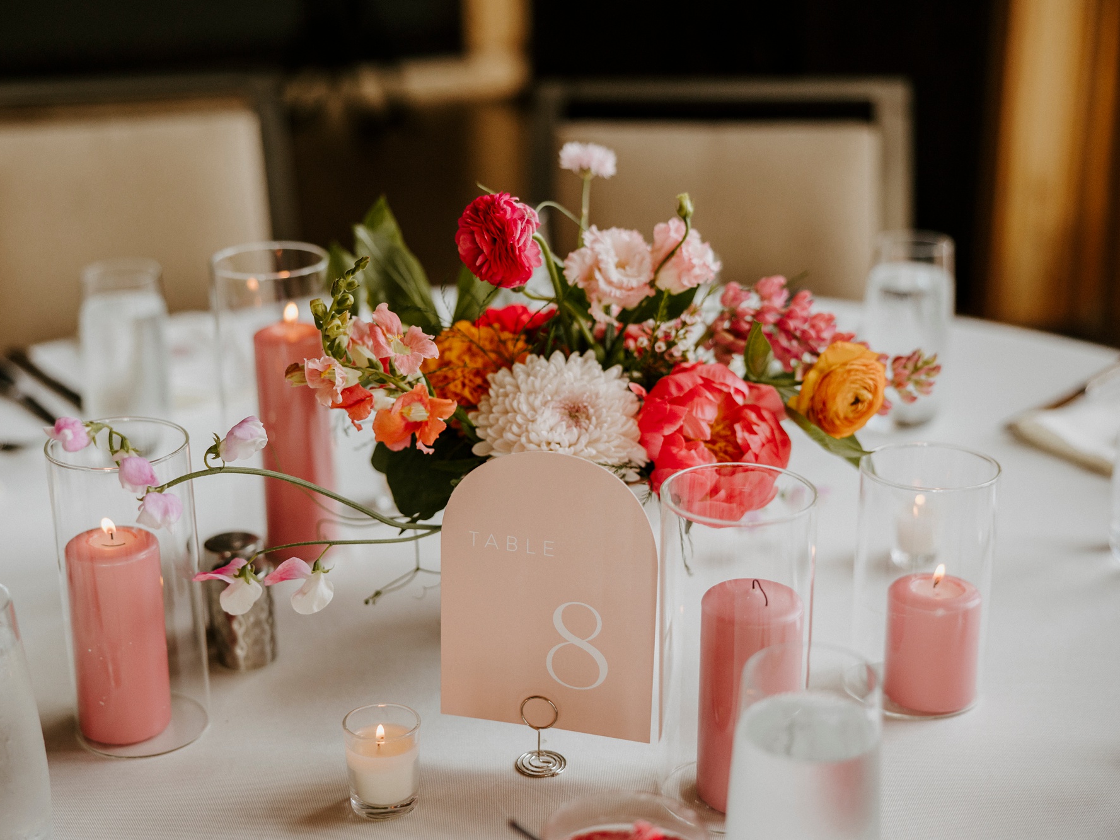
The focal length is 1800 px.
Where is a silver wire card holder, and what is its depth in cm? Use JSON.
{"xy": [540, 755], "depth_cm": 110.8}
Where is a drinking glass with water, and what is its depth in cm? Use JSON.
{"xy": [912, 307], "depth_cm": 154.6}
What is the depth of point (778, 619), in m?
1.013
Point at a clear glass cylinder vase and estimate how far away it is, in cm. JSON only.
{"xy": [724, 608], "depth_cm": 102.4}
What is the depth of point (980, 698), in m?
1.160
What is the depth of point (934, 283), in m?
1.553
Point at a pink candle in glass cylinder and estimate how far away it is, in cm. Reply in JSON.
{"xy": [292, 437], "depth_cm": 132.2}
